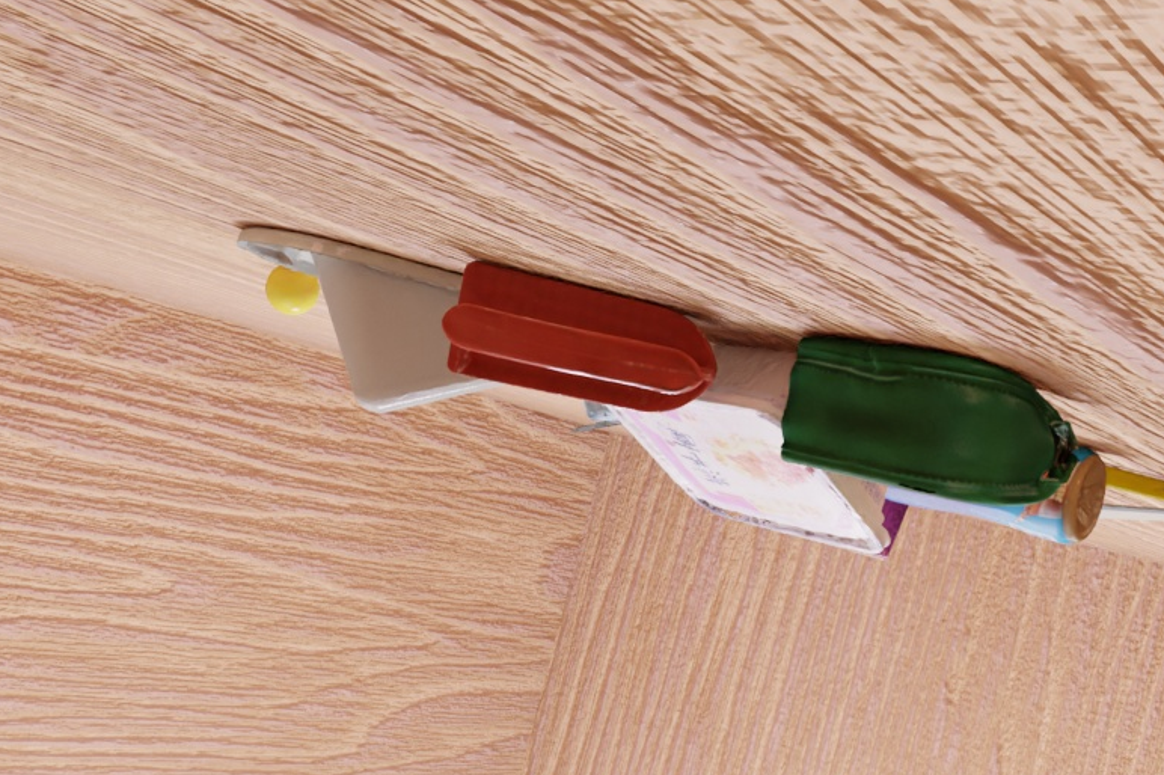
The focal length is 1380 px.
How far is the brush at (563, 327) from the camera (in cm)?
74.5
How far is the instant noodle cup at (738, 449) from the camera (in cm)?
83.2
